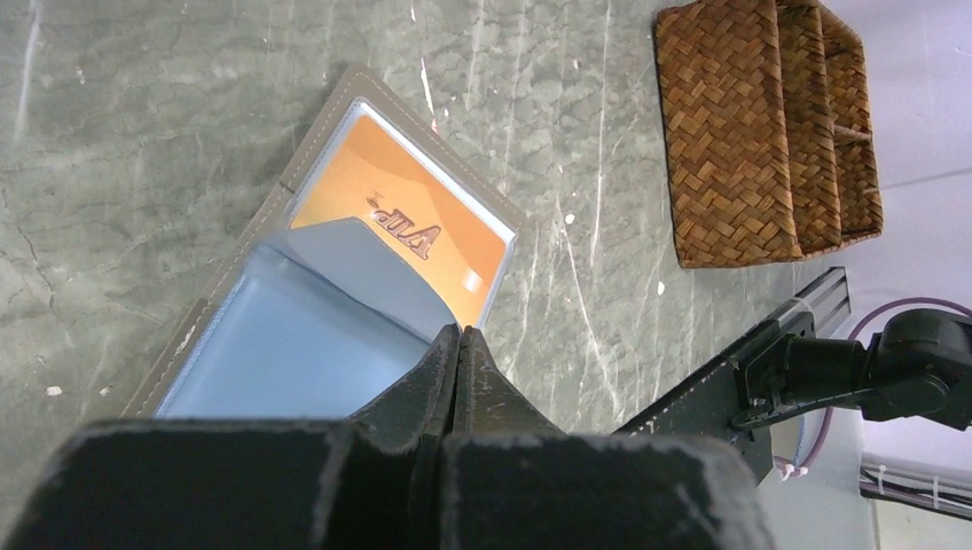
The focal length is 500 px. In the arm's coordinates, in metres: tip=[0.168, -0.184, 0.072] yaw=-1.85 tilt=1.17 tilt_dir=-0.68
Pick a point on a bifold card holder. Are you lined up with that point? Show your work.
Bifold card holder: pixel (366, 262)
Going straight down, the gripper lands at: (373, 335)
Gap right in the picture ≈ -0.005 m
Gap up in the picture ≈ 0.027 m
Picture right, in the arm's axes = (cos(yaw), sin(yaw)) = (cos(-1.85), sin(-1.85)) = (-0.276, -0.961)
Picture up, in the arm's axes = (-sin(yaw), cos(yaw)) = (0.961, -0.276)
Move = gap right × picture right + gap up × picture up = -0.005 × (-0.276, -0.961) + 0.027 × (0.961, -0.276) = (0.027, -0.003) m
Goal = tip + move = (0.168, -0.184) + (0.027, -0.003) = (0.195, -0.187) m
Length of the move = √(0.027² + (-0.003)²) = 0.027 m
Lined up (within 0.02 m)? 0.027 ≥ 0.02, so no
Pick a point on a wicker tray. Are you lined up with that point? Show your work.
Wicker tray: pixel (760, 57)
Going straight down, the gripper lands at: (373, 335)
Gap right in the picture ≈ 0.224 m
Gap up in the picture ≈ 0.174 m
Picture right, in the arm's axes = (cos(yaw), sin(yaw)) = (cos(-1.85), sin(-1.85)) = (-0.276, -0.961)
Picture up, in the arm's axes = (-sin(yaw), cos(yaw)) = (0.961, -0.276)
Move = gap right × picture right + gap up × picture up = 0.224 × (-0.276, -0.961) + 0.174 × (0.961, -0.276) = (0.105, -0.263) m
Goal = tip + move = (0.168, -0.184) + (0.105, -0.263) = (0.273, -0.447) m
Length of the move = √(0.105² + (-0.263)²) = 0.283 m
Lined up (within 0.02 m)? 0.283 ≥ 0.02, so no
